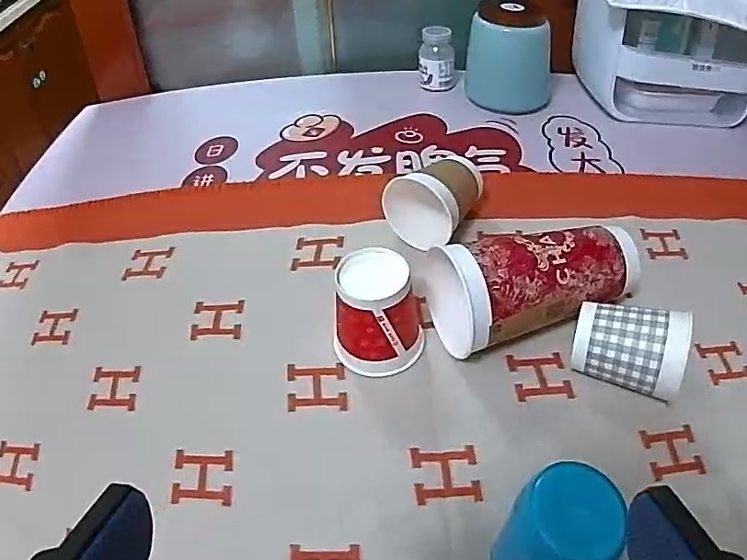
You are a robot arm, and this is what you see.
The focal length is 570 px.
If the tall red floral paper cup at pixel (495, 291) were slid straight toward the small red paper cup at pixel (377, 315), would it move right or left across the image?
left
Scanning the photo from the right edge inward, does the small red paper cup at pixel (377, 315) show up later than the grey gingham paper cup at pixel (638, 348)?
yes
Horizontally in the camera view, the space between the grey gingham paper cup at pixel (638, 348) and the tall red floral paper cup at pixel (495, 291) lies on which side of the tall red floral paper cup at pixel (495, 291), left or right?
right
